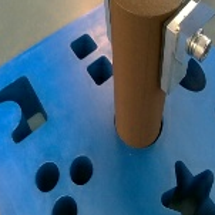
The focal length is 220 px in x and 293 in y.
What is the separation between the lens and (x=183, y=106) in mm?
201

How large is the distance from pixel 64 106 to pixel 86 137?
0.033 metres

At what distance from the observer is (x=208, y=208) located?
6.67 inches

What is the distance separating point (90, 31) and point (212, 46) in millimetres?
136

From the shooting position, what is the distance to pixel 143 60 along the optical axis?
0.400 ft

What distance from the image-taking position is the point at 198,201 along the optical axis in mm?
197

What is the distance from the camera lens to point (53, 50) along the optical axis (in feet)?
0.789

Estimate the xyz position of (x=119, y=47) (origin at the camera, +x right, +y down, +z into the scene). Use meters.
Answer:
(0.007, -0.026, 0.126)

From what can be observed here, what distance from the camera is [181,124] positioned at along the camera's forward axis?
19.3 cm

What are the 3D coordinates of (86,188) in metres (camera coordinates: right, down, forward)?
(-0.016, 0.047, 0.175)

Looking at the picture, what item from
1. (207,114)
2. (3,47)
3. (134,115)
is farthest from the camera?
(3,47)

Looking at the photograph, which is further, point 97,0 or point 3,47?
point 97,0

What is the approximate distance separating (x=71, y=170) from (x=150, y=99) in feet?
0.273

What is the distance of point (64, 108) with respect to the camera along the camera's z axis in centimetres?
20.8

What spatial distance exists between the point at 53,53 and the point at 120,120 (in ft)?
0.355

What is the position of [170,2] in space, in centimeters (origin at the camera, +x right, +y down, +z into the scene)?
(3.2, -4.0, 10.8)

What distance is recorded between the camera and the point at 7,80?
0.741 feet

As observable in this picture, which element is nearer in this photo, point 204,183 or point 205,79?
point 204,183

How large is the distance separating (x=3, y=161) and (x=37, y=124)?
0.073 metres

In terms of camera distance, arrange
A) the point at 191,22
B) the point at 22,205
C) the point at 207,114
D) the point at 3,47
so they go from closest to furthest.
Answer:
the point at 191,22, the point at 22,205, the point at 207,114, the point at 3,47

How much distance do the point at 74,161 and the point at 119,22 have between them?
103 millimetres

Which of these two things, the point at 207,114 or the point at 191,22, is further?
the point at 207,114

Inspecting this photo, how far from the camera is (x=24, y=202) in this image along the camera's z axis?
0.173 metres
